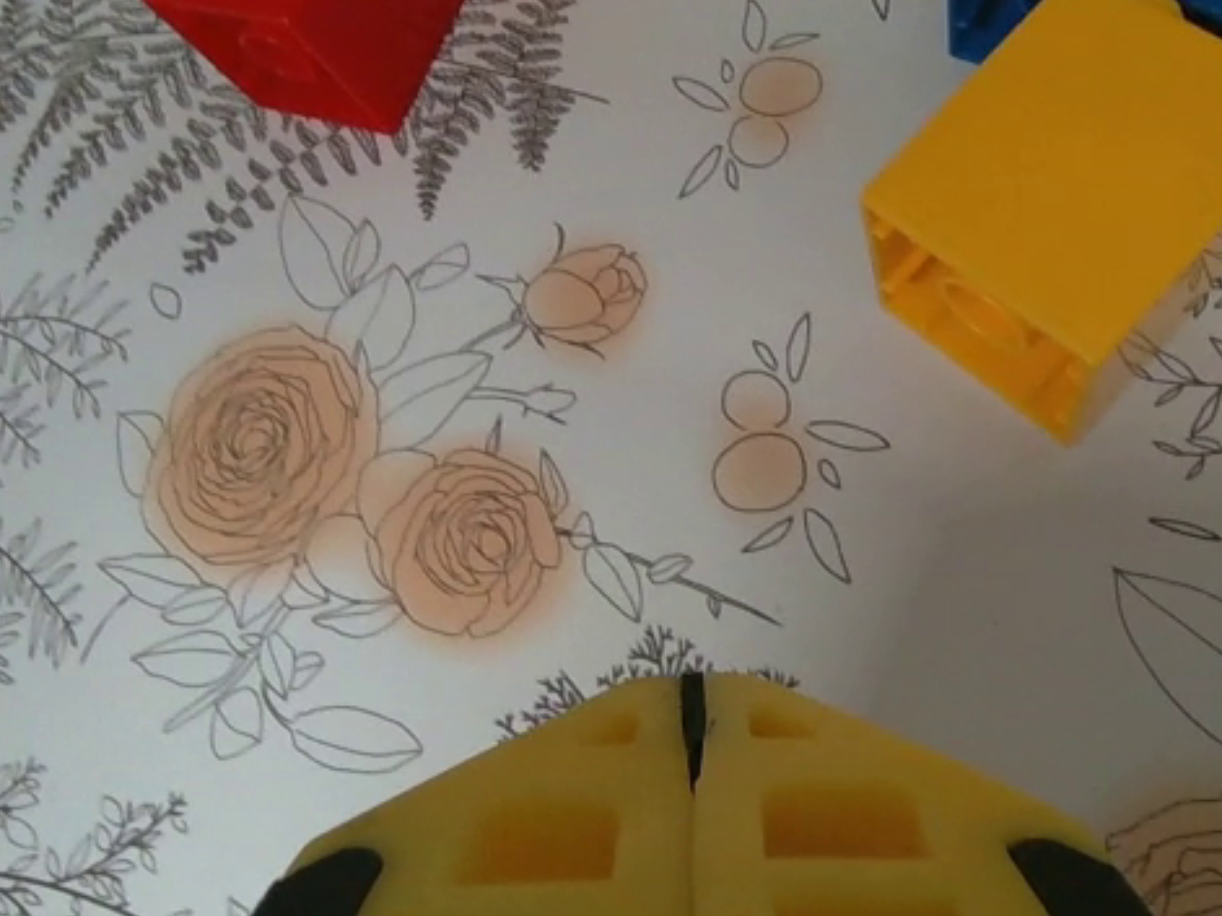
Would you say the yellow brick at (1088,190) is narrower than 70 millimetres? Yes
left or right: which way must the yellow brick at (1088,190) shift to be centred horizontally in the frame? Left
